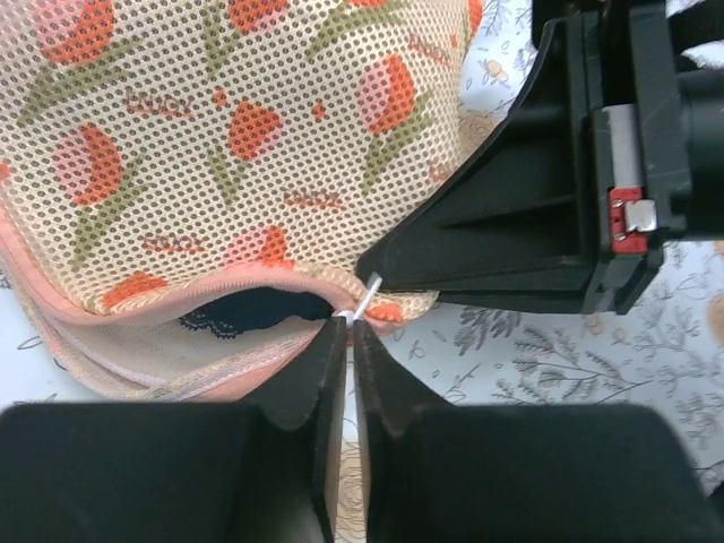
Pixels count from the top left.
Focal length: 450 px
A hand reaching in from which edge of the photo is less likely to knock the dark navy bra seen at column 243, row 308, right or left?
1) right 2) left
1
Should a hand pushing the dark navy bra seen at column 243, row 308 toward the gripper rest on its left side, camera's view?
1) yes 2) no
1
